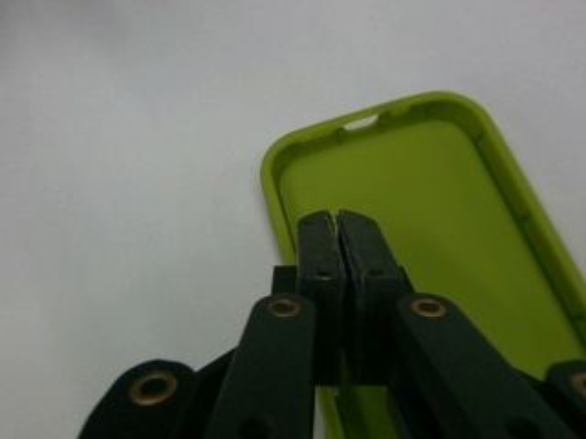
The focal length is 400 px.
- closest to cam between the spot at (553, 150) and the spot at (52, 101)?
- The spot at (553, 150).
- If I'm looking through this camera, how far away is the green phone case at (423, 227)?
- 125 mm.
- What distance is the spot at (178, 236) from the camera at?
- 135 mm.
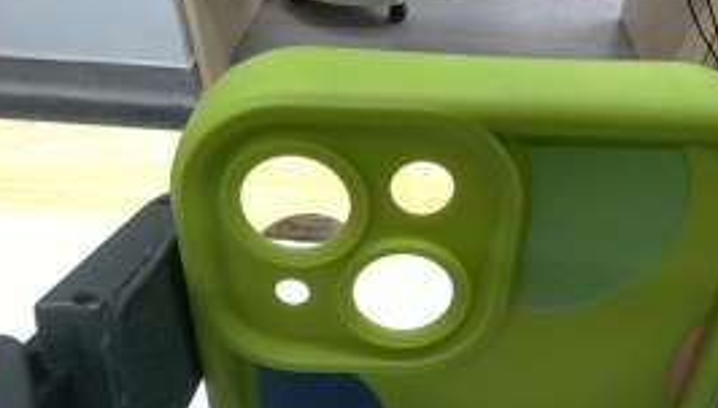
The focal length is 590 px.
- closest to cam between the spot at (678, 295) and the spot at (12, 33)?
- The spot at (678, 295).
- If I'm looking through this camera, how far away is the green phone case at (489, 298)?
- 66 mm.
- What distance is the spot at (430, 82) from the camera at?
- 54 mm.
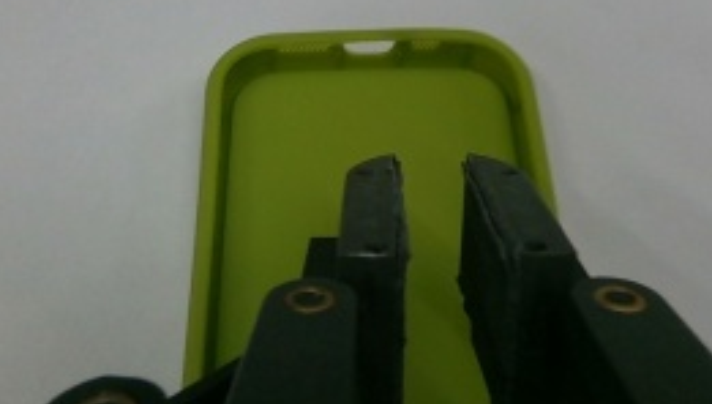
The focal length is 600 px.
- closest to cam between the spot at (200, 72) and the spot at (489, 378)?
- The spot at (489, 378).
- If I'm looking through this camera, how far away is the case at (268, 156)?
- 142 mm.
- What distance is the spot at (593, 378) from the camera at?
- 64 mm.
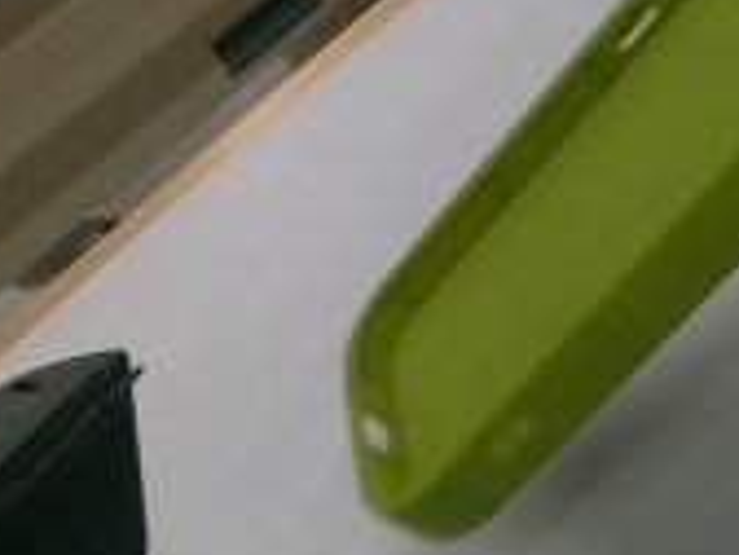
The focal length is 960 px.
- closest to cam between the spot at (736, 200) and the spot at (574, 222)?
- The spot at (736, 200).
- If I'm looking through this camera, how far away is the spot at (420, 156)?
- 369 mm.
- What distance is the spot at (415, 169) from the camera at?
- 363 mm.
